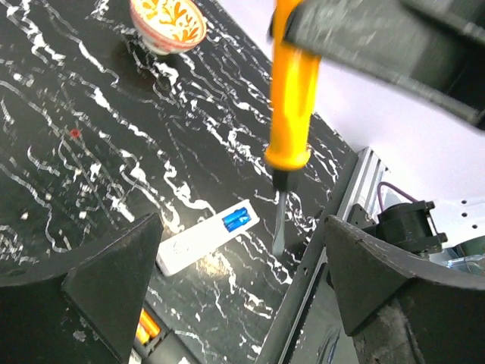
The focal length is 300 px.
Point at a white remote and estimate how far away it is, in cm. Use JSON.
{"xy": [180, 250], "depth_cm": 32.6}
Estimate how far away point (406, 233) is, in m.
0.420
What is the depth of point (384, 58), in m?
0.100
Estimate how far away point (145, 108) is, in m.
0.403
